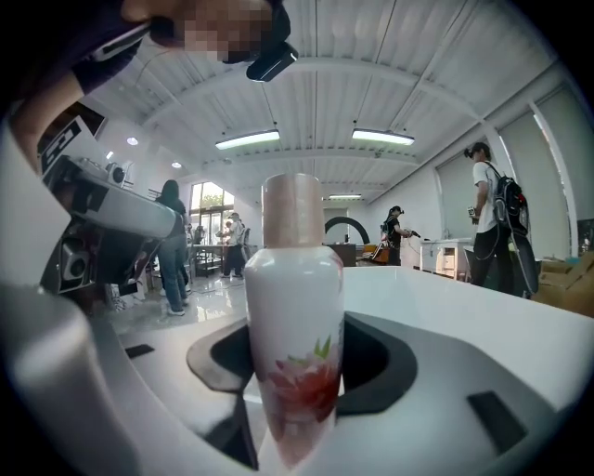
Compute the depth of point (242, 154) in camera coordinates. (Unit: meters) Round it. That's 3.02 m.
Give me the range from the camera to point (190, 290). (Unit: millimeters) 2092 mm from the camera.
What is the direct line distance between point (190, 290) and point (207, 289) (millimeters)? That's roughly 321 mm.
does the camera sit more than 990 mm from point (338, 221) No
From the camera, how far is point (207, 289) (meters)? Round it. 2.34 m or so.
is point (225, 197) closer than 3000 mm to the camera No
